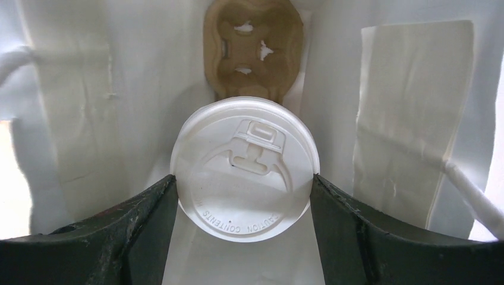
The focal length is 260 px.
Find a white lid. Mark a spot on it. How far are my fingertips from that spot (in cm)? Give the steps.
Where the fingertips would meet: at (245, 179), depth ≈ 14.9 cm
White lid: at (243, 165), depth ≈ 14.1 cm
Forward = object depth - fingertip depth = 14.1 - 14.9 = -0.8 cm
Right of the fingertips ≈ -0.1 cm
Down from the fingertips ≈ -0.9 cm
Straight-line distance = √(forward² + right² + down²) = √((-0.8)² + (-0.1)² + (-0.9)²) = 1.2 cm
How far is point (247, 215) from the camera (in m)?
0.148
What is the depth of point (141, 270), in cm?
9.1
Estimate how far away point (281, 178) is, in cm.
14.1
